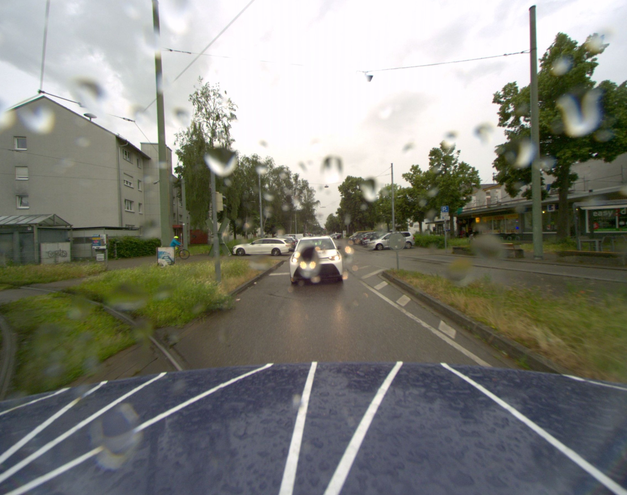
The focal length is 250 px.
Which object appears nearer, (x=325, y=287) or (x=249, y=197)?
(x=325, y=287)

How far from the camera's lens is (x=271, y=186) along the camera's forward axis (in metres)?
48.7

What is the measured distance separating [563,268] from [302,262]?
410 inches

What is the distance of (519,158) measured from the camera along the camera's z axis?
14.3 meters

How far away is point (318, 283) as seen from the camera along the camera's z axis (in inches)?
319

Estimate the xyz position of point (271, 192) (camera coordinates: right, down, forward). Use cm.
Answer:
(-781, -1042, 4727)

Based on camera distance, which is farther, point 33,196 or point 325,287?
point 33,196

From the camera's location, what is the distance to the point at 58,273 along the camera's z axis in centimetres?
1082

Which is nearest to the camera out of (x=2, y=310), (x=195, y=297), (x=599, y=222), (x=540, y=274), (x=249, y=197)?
(x=195, y=297)

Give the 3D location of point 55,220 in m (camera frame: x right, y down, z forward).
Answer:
(-16.95, -1.77, 16.64)

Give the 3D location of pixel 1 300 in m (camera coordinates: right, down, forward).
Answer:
(-9.50, 1.59, 7.85)

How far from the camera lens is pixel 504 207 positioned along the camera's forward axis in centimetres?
2576

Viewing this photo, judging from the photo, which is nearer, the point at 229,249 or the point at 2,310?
the point at 2,310

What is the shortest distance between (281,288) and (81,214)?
2630 cm

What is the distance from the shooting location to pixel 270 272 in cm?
1175

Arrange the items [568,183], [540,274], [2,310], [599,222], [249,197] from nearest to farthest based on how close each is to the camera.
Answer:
[2,310]
[540,274]
[568,183]
[599,222]
[249,197]

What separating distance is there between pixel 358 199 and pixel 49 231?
41.1 m

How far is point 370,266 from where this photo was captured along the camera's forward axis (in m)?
12.4

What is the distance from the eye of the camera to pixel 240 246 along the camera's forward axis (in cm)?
2091

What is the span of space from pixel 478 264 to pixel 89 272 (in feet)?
59.8

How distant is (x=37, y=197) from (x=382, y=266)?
101ft

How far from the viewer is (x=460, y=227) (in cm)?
3709

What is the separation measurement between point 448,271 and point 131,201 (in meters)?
30.7
